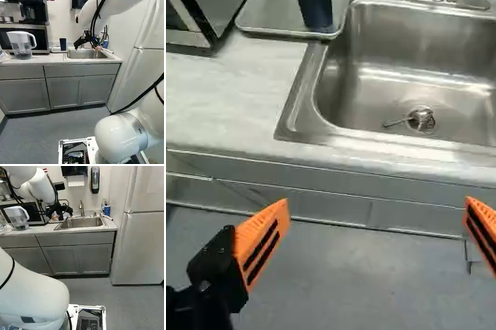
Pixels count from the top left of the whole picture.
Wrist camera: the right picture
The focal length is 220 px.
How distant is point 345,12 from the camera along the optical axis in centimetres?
49.9

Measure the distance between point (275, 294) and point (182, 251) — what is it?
48.3 centimetres

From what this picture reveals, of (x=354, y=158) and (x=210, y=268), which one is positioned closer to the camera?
(x=210, y=268)

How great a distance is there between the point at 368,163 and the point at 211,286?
0.288 m

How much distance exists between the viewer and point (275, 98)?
17.46 inches

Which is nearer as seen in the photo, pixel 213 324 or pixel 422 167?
pixel 213 324

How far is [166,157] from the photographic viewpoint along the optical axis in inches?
20.07

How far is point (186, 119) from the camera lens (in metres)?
0.444

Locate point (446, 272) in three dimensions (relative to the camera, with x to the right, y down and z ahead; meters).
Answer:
(0.554, 0.519, 1.011)

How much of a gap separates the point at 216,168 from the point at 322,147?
0.255 metres

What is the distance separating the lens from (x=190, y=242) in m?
1.197

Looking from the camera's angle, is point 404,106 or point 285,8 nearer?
point 285,8

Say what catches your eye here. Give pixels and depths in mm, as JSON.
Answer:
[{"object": "drain", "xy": [423, 116], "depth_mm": 636}]

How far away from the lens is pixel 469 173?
34.3 cm

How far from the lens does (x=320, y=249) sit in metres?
1.119

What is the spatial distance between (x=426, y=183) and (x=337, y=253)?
822 millimetres

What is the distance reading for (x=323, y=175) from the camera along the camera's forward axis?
443 mm

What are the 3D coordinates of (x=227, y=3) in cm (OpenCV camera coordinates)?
(-21.0, -33.6, 48.5)
